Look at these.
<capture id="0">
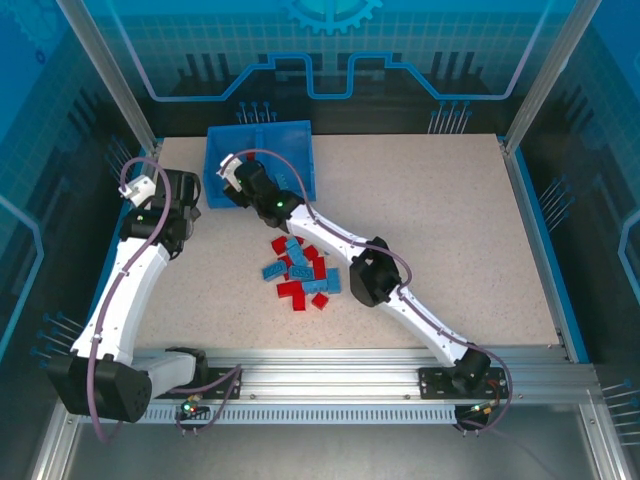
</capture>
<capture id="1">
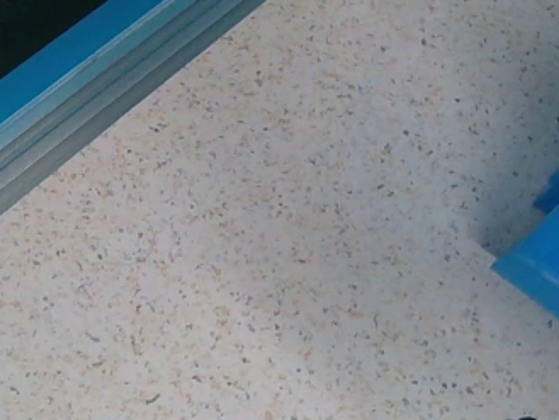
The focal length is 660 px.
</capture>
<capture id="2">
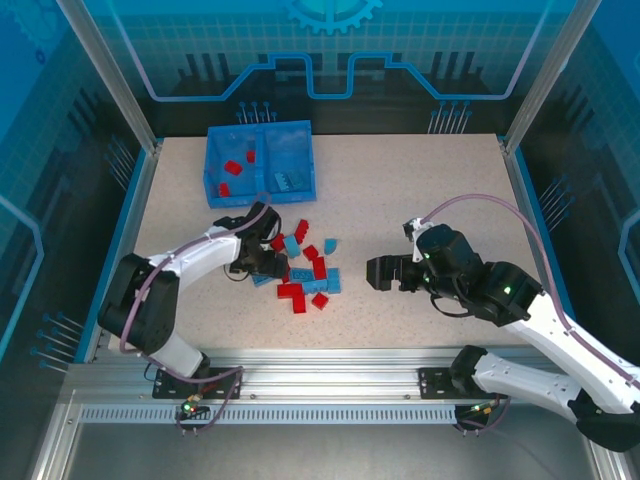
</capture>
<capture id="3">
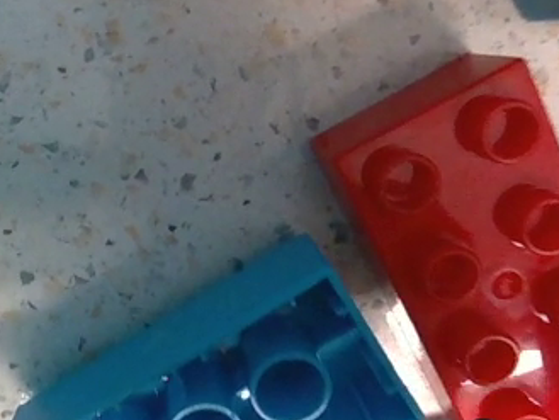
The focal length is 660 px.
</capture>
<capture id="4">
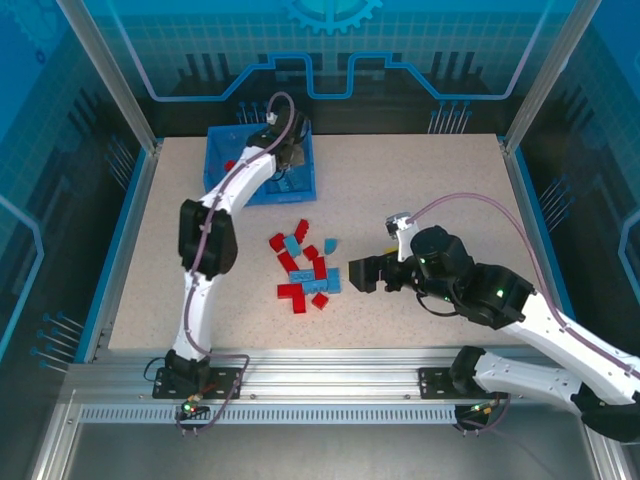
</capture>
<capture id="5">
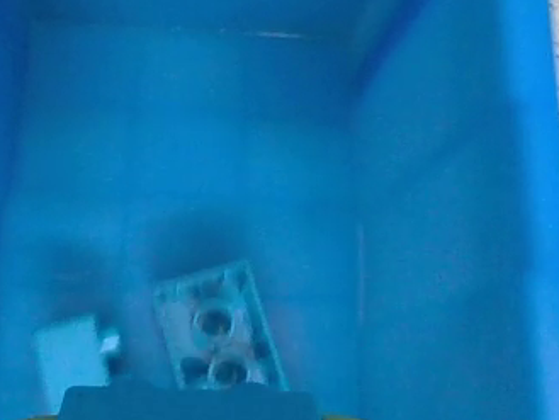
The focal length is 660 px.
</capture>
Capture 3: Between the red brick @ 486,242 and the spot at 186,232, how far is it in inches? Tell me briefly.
It's about 2.0 inches.
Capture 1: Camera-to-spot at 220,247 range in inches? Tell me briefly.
14.0 inches from the camera.
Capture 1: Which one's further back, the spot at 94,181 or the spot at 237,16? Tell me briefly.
The spot at 237,16, by depth.
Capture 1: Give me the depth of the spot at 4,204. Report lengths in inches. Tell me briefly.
14.0 inches, roughly.
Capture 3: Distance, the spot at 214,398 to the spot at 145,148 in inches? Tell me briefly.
Roughly 1.7 inches.
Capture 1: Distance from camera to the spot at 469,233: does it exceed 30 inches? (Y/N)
N
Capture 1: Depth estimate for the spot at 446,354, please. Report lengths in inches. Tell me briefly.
I'd say 13.8 inches.
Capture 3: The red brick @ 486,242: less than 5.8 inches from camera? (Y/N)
Y
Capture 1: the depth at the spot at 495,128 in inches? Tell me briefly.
It's roughly 16.1 inches from the lens.
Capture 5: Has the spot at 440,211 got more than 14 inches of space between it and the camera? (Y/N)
N
